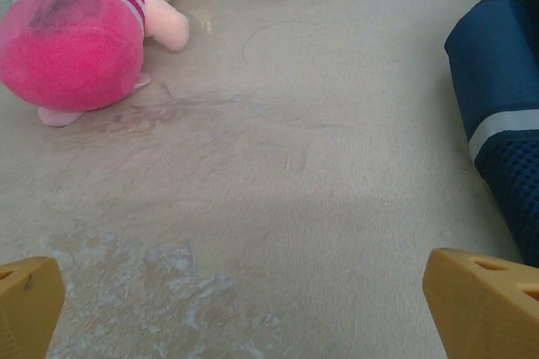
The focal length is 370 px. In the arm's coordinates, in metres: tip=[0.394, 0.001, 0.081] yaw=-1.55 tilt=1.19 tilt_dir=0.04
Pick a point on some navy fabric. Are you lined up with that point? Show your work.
Navy fabric: pixel (492, 46)
Where the gripper would land if lowered vertically: (254, 338)
Gap right in the picture ≈ 0.121 m
Gap up in the picture ≈ 0.116 m
Picture right, in the arm's axes = (cos(yaw), sin(yaw)) = (cos(-1.55), sin(-1.55)) = (0.021, -1.000)
Picture up, in the arm's axes = (-sin(yaw), cos(yaw)) = (1.000, 0.021)
Move = gap right × picture right + gap up × picture up = 0.121 × (0.021, -1.000) + 0.116 × (1.000, 0.021) = (0.119, -0.119) m
Goal = tip + move = (0.394, 0.001) + (0.119, -0.119) = (0.513, -0.118) m
Distance to move = √(0.119² + (-0.119)²) = 0.168 m
Lined up (within 0.02 m)? 0.168 ≥ 0.02, so no
